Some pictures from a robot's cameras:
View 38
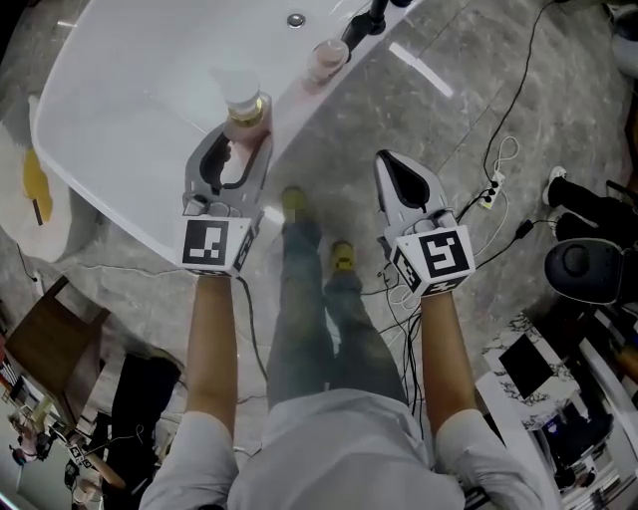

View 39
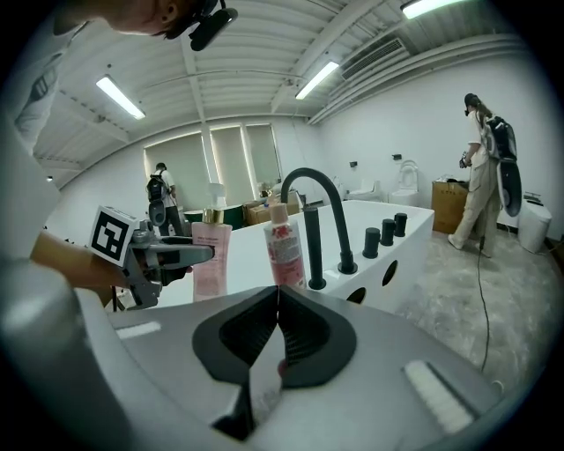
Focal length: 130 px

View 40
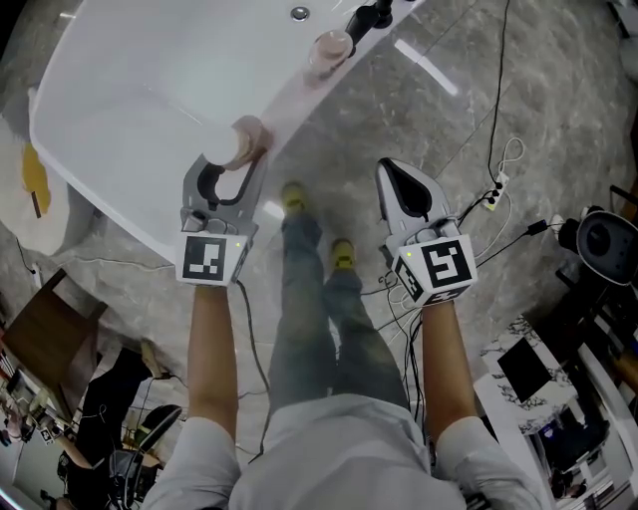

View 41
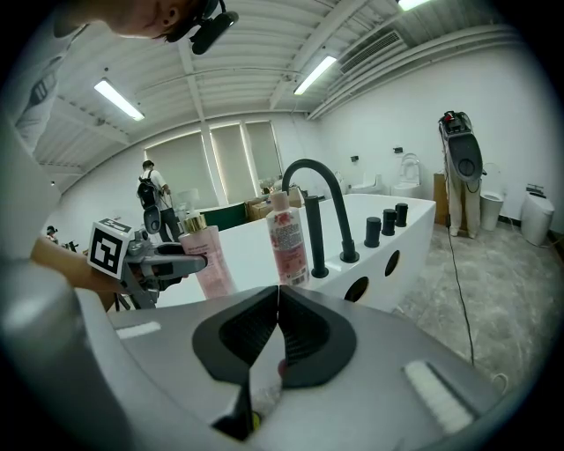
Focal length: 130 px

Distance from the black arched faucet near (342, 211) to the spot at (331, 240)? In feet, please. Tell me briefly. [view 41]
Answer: roughly 0.6 ft
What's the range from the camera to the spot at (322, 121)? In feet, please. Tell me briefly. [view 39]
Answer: Close to 10.4 ft.
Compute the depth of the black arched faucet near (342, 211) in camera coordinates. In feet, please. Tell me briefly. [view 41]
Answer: Roughly 1.0 ft.
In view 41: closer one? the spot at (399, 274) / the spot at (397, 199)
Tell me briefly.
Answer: Closer: the spot at (399, 274)
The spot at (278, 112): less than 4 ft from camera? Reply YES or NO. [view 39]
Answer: NO
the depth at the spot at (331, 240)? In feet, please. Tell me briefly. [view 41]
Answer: About 1.5 ft.
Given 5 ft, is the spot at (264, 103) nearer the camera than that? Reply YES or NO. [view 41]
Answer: NO
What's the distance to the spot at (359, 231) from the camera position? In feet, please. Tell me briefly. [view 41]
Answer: 1.5 ft, roughly.
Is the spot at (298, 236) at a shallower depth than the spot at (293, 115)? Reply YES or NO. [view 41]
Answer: YES
